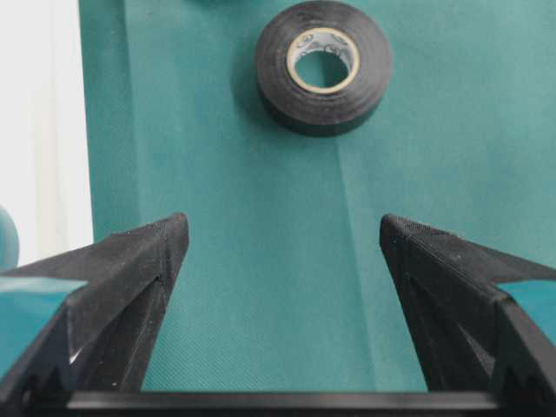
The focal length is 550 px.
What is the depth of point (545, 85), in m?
0.299
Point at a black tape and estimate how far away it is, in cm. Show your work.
Pixel: (311, 113)
Opposite edges: (256, 68), (391, 68)
Span in the image = 391 − 256 = 135 px
True span ≈ 6.9 cm
Distance = focal length × true span ÷ span in the image = 550 × 6.9 ÷ 135 = 28.1 cm
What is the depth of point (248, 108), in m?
0.297
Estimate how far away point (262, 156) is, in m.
0.290
